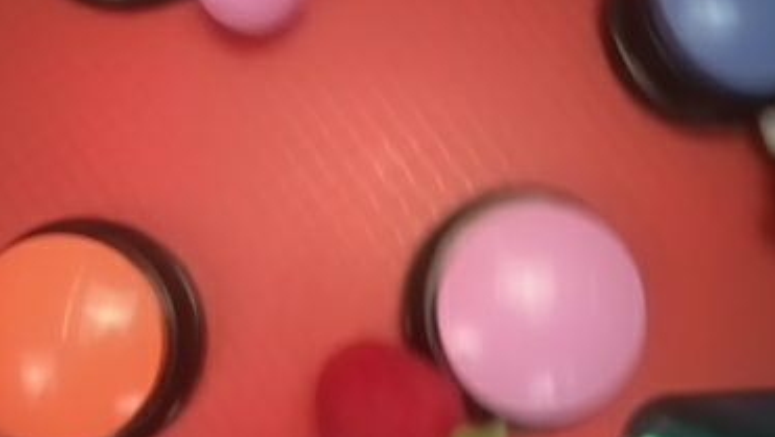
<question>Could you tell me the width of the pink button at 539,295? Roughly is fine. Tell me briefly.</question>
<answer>That'd be about 71 millimeters.</answer>
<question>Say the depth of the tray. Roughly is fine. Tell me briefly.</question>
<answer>Roughly 260 millimeters from the viewpoint.</answer>
